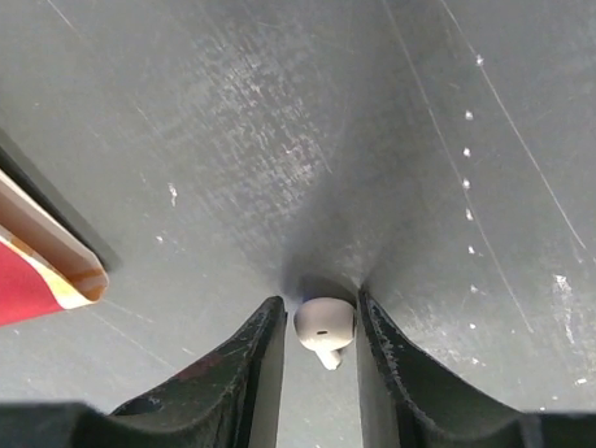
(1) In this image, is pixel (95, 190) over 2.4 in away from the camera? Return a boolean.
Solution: true
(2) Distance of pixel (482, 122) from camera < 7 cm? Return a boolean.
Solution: false
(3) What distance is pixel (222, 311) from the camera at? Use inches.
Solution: It's roughly 6.6 in from the lens.
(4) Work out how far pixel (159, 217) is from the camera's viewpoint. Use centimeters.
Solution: 15.0 cm from the camera.
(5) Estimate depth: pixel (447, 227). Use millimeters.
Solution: The camera is 124 mm from pixel (447, 227).
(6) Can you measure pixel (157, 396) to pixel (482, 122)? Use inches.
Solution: Roughly 3.2 in.
